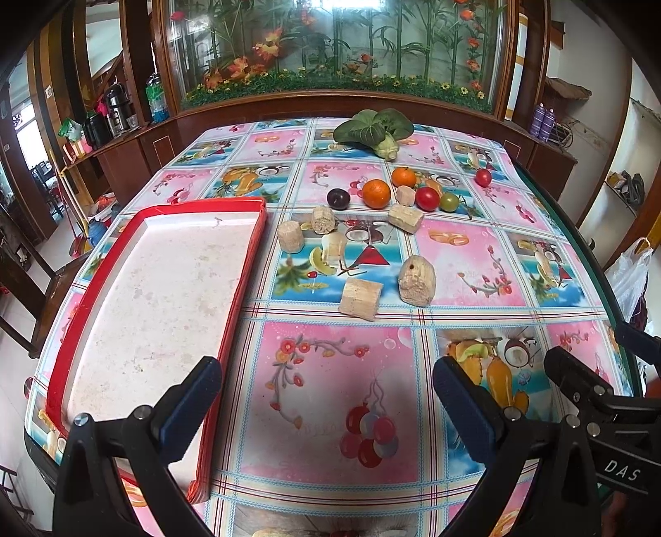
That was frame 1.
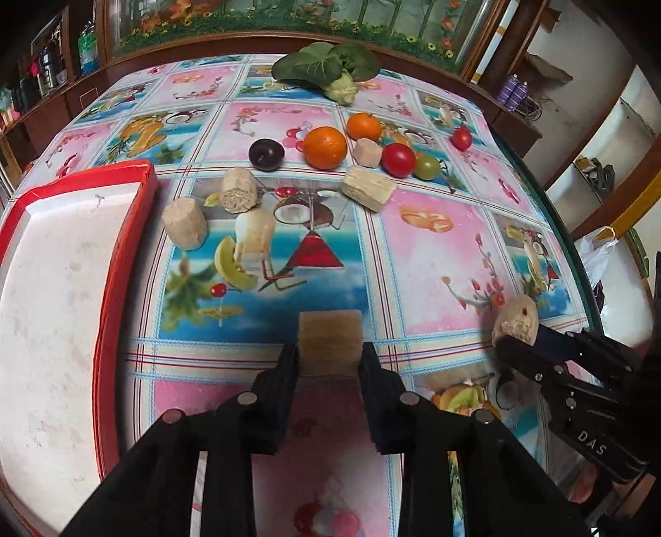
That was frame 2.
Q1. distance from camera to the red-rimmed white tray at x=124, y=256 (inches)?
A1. 4.0

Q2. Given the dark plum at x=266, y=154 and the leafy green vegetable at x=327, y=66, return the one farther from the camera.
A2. leafy green vegetable

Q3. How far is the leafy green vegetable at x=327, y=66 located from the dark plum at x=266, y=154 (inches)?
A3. 7.4

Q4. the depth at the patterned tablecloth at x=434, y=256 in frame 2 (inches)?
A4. 6.9

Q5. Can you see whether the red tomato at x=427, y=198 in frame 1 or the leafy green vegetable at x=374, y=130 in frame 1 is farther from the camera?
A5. leafy green vegetable

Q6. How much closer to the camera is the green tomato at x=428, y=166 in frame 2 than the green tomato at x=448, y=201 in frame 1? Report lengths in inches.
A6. 3.2

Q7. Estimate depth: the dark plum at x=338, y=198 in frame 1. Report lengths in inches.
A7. 11.0

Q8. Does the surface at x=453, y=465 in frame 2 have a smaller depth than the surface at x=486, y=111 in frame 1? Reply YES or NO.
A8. YES

